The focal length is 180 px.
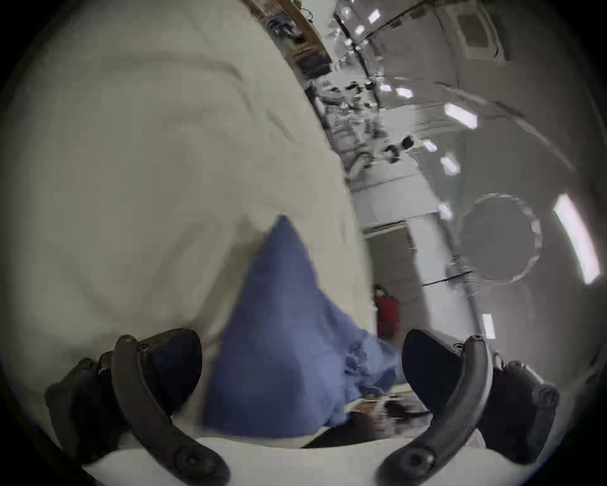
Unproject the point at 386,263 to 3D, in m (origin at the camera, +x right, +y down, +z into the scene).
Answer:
(0.591, 0.138, 1.199)

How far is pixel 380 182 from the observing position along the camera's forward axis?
3265mm

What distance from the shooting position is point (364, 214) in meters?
3.057

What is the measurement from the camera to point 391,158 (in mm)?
2117

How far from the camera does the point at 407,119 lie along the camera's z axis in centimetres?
412.1

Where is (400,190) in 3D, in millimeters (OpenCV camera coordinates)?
(1822, -999, 2974)

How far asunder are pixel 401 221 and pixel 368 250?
179.7cm

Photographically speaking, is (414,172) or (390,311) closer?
(390,311)

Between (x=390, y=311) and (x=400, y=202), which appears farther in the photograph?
(x=400, y=202)

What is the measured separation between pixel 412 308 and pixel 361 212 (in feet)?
7.854

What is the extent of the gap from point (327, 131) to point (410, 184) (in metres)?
2.543

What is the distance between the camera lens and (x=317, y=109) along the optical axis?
2801 millimetres

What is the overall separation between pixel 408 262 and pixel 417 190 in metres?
2.424

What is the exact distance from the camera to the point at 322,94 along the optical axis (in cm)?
268.7

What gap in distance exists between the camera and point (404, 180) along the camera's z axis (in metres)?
3.049

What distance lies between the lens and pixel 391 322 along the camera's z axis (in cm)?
88.6

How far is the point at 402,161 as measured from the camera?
330.9 cm

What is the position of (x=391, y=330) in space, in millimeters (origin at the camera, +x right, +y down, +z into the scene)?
(490, 485, 856)

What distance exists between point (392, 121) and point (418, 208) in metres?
3.678

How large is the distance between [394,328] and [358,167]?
2240 mm
